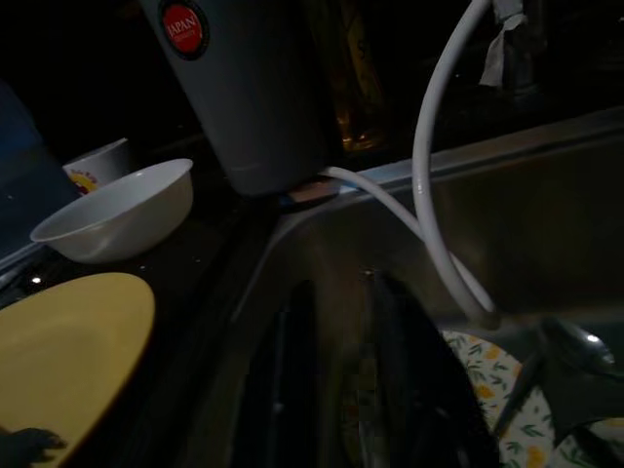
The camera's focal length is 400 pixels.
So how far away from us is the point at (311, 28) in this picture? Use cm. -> approx. 35.7 centimetres
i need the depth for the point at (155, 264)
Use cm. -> approx. 32.5 centimetres
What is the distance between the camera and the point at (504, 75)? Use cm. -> approx. 35.4 centimetres
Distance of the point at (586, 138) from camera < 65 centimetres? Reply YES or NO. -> YES
